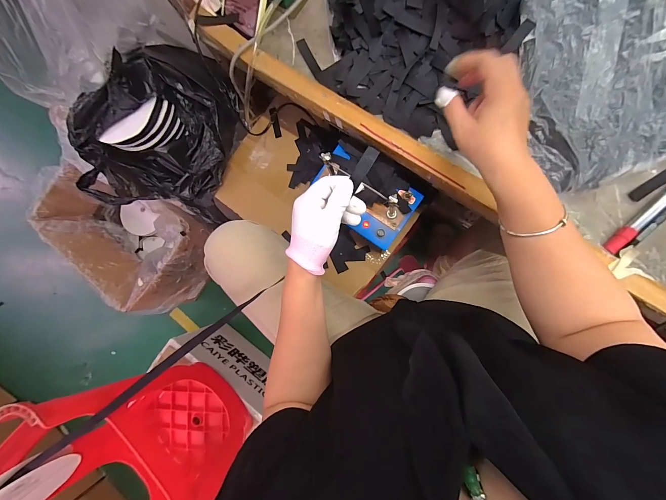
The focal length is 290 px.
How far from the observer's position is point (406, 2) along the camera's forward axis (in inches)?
16.19

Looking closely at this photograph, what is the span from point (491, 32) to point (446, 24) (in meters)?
0.06

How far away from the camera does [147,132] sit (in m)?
0.62

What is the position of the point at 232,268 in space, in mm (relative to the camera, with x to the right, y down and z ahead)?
(-176, 32, 500)

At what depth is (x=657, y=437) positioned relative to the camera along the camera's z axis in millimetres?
170

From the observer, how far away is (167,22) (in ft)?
1.78

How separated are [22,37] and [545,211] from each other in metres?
0.77

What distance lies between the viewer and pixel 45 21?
15.25 inches

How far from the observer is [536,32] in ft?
1.23

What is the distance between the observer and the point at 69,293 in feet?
4.28

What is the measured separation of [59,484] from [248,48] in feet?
2.83

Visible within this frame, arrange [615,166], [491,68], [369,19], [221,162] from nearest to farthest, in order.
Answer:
[491,68]
[615,166]
[369,19]
[221,162]

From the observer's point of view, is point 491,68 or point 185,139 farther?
point 185,139

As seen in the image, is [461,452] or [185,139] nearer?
[461,452]

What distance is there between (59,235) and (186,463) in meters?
0.83

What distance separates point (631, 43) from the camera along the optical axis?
371mm

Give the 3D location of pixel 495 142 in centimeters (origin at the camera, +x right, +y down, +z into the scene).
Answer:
(15.9, -10.5, 28.0)

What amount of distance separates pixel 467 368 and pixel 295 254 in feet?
0.69

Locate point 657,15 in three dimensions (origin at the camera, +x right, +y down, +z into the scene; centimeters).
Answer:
(41.7, -30.2, 36.8)

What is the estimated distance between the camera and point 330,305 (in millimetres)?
526

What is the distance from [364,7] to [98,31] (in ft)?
1.61

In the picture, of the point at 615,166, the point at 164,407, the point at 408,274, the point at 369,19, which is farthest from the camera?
the point at 164,407

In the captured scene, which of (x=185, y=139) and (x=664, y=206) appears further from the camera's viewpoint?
(x=185, y=139)
